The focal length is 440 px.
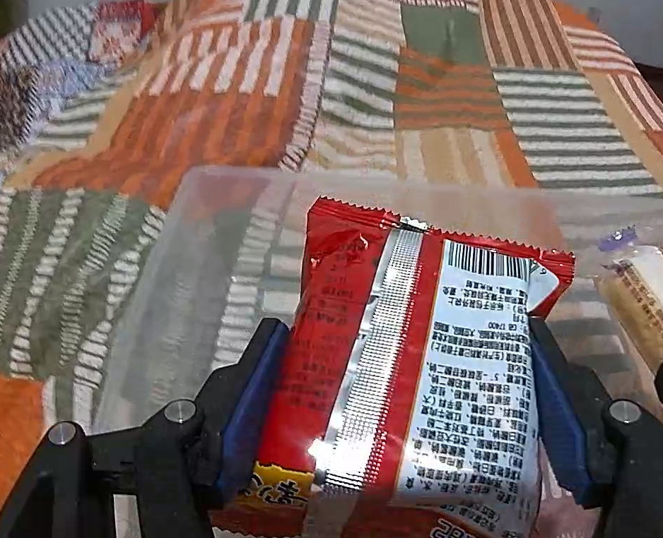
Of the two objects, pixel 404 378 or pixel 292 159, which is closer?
pixel 404 378

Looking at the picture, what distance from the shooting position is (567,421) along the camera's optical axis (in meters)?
0.07

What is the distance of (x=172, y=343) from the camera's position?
0.20m

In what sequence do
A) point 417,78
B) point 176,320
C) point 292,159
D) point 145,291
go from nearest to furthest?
1. point 145,291
2. point 176,320
3. point 292,159
4. point 417,78

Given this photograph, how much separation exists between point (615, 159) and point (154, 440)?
0.41 metres

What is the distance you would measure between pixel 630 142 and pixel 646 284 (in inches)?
12.76

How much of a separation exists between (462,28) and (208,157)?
35.3cm

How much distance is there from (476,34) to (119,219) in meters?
0.46

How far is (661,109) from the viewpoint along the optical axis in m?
0.38

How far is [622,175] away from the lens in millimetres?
317

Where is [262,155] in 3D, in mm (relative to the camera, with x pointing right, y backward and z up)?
(-55, -325, 86)

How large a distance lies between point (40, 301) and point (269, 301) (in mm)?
135

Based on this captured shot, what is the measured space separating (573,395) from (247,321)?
166 millimetres

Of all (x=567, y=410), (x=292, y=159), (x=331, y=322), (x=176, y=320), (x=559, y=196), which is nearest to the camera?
(x=567, y=410)

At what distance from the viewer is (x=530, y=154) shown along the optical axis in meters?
0.35

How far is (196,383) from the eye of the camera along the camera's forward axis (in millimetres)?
193

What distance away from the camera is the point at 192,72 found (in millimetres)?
371

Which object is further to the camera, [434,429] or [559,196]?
[559,196]

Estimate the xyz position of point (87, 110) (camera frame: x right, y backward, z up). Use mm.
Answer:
(-258, -374, 149)

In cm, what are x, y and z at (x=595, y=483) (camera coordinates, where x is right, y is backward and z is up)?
(4.3, -5.8, -3.9)

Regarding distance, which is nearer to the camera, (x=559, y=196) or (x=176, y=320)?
(x=559, y=196)

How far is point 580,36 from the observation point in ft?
1.48

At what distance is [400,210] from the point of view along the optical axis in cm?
17.3
